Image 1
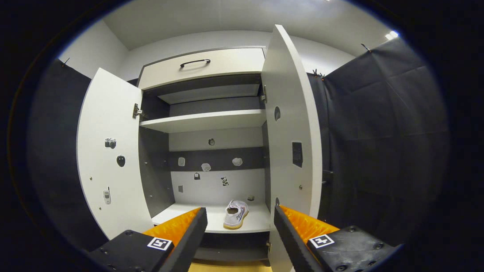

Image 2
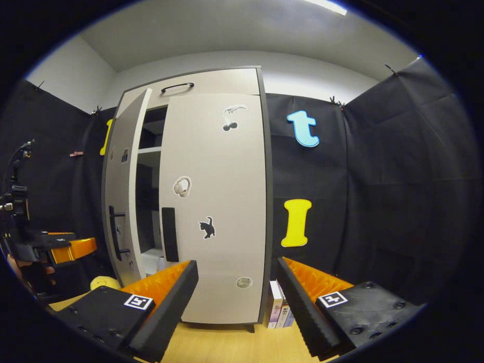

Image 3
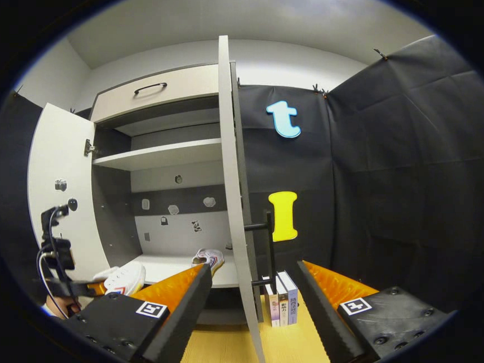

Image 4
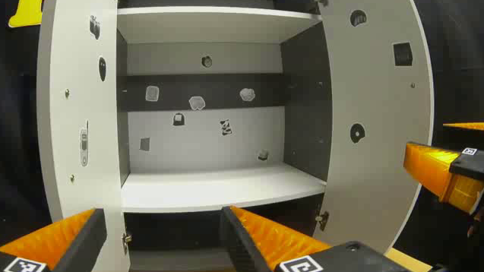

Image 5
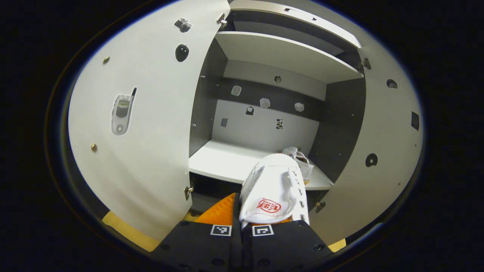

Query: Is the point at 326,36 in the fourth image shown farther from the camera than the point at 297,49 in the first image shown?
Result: no
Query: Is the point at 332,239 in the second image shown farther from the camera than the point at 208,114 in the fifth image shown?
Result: yes
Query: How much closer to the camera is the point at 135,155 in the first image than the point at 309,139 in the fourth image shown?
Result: 26.1 cm
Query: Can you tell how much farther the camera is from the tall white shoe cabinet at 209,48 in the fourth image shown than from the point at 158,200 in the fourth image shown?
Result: 21.0 cm
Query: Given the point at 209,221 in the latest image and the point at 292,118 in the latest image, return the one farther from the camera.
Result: the point at 292,118 in the latest image
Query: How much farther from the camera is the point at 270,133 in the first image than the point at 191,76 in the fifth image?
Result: 19.6 cm
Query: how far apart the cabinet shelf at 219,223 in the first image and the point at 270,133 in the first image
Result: 41.8 cm
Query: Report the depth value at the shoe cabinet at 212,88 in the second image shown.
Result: 43.8 cm
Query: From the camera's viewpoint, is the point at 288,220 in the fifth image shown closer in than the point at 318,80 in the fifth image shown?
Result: yes
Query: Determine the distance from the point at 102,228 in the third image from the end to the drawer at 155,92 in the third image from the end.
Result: 54.0 cm
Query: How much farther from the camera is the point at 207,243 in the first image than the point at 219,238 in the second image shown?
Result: 9.6 cm
